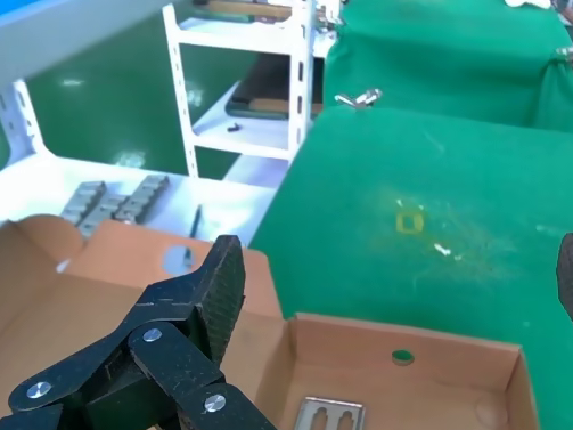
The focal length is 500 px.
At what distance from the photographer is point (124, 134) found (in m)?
2.243

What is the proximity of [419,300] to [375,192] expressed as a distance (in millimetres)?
180

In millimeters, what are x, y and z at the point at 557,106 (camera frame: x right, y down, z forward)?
(652, -262, 1107)

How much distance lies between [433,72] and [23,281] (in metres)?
1.026

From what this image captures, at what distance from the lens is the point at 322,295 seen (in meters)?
0.467

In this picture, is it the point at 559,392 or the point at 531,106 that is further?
the point at 531,106

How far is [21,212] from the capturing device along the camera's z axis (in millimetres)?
798

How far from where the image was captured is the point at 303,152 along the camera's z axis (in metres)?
0.678

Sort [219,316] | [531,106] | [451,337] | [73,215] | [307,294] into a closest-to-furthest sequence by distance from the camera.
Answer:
[219,316] → [451,337] → [307,294] → [73,215] → [531,106]

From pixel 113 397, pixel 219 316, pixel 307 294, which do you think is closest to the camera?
pixel 113 397

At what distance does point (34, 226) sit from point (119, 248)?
0.060 m

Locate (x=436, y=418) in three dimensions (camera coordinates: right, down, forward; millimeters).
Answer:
(112, 152, 356)

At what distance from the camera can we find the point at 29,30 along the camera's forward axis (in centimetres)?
21.6

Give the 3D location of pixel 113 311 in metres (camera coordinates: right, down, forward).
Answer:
(-0.125, 0.071, 0.387)

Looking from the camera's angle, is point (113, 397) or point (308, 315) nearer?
point (113, 397)

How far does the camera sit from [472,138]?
2.317 ft

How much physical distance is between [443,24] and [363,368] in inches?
41.43

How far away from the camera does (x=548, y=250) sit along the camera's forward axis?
0.508m

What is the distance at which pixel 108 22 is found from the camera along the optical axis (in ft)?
0.864

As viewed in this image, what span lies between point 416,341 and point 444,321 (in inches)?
3.32

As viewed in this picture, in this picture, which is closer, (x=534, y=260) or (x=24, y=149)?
(x=534, y=260)

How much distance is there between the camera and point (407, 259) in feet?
1.653

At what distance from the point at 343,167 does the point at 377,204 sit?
0.290 ft
